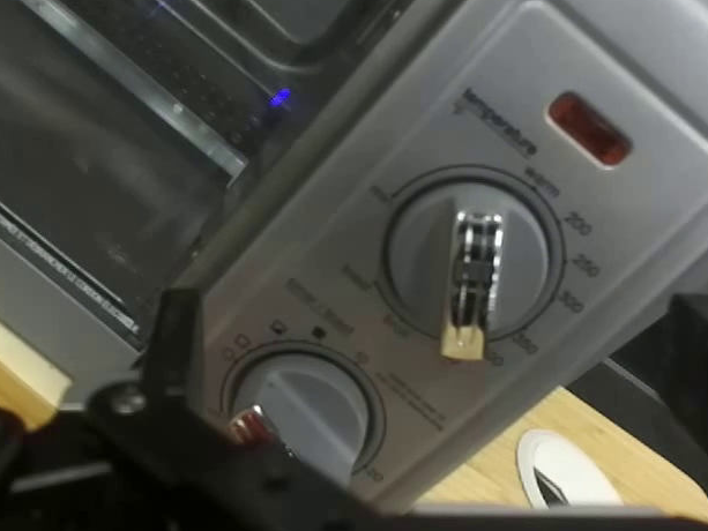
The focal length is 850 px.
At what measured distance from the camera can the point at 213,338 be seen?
21.6cm

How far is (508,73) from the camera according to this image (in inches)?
7.32

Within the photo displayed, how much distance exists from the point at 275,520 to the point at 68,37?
267 millimetres

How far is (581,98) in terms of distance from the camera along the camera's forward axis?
18.7 cm

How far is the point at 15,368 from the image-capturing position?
0.23m

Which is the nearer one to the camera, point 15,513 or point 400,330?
point 15,513

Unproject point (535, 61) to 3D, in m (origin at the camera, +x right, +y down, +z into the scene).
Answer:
(0.039, -0.044, 0.185)

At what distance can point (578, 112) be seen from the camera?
0.19m

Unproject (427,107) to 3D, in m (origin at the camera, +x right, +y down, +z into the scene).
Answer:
(0.016, -0.035, 0.189)

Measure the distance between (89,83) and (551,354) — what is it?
0.641ft

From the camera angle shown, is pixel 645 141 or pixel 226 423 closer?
pixel 645 141

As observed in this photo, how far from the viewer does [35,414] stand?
9.02 inches

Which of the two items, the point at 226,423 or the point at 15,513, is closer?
the point at 15,513

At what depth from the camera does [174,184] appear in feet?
1.01

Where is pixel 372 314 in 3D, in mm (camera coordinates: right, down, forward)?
(4, 12, 207)

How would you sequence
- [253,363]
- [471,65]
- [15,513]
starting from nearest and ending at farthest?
[15,513]
[471,65]
[253,363]

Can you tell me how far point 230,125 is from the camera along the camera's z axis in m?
0.33

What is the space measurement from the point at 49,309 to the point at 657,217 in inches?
6.00

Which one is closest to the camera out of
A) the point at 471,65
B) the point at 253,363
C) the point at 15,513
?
the point at 15,513

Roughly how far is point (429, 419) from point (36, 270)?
0.11 m

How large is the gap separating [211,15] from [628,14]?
216 mm

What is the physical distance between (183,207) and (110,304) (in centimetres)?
8.9

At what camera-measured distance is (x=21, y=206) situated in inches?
8.93
